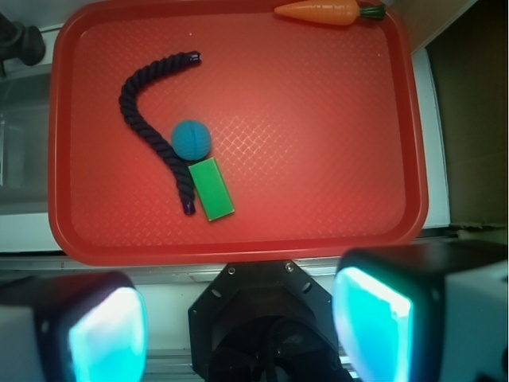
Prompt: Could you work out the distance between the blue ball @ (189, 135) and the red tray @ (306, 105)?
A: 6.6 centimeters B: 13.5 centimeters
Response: B

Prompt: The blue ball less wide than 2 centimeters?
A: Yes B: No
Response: B

